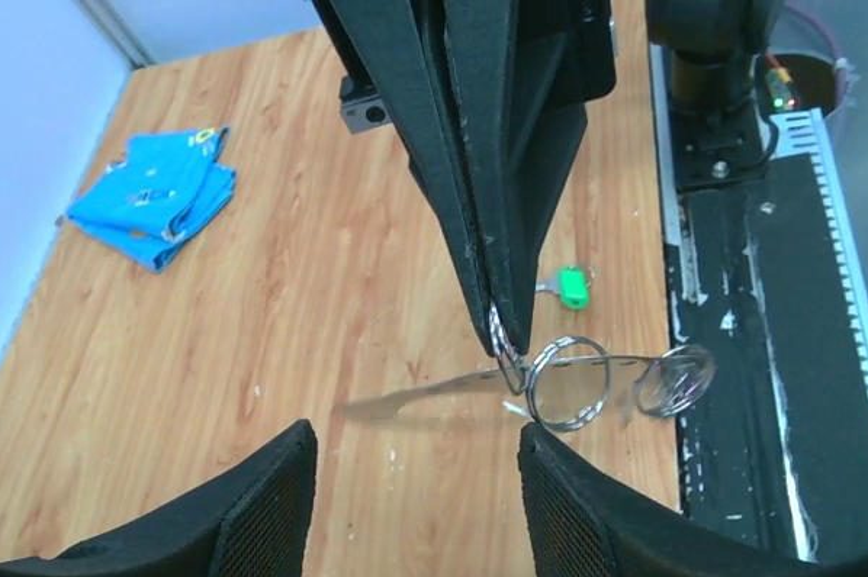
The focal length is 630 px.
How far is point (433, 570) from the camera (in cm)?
45.0
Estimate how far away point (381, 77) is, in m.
0.129
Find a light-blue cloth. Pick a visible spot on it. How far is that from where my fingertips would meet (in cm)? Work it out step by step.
Where the fingertips would meet: pixel (413, 432), depth ≈ 14.9 cm
Light-blue cloth: pixel (158, 194), depth ≈ 72.3 cm
Ahead = object depth - fingertip depth = 72.3 - 14.9 = 57.4 cm
Right of the fingertips ≈ -29.7 cm
Down from the fingertips ≈ -20.3 cm
Straight-line distance = √(ahead² + right² + down²) = √(57.4² + (-29.7)² + (-20.3)²) = 67.7 cm
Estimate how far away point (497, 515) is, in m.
0.454
